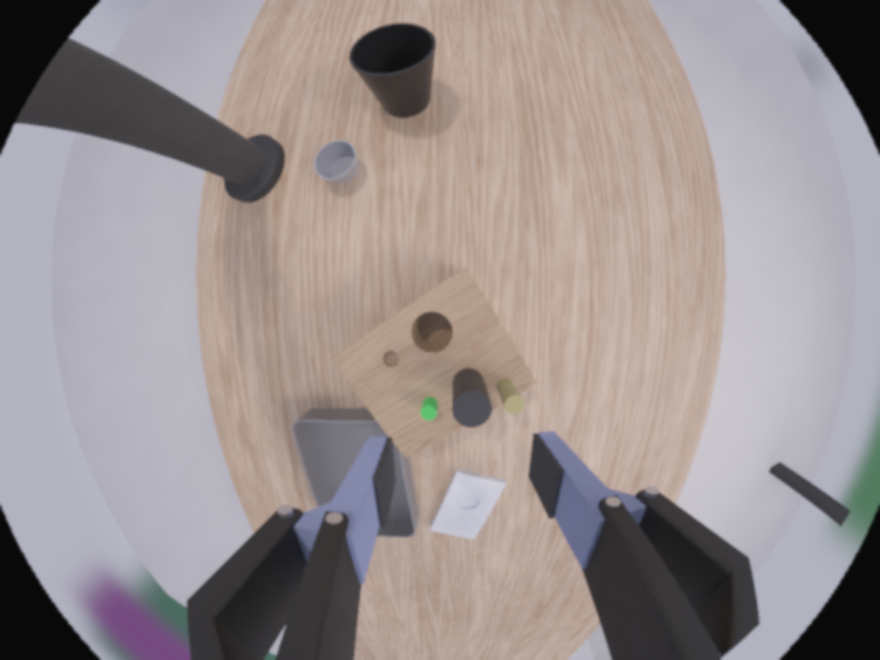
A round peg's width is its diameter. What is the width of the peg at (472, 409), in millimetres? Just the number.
27
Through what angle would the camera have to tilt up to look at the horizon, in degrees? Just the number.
81
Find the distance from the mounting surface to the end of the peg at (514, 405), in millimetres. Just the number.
41
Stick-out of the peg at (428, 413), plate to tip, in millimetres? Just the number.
21
